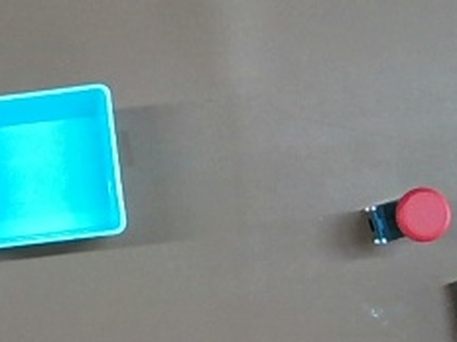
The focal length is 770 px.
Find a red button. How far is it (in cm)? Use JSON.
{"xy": [424, 213], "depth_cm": 53.7}
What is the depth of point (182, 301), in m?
0.612
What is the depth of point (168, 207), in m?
0.614
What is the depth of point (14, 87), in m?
0.615
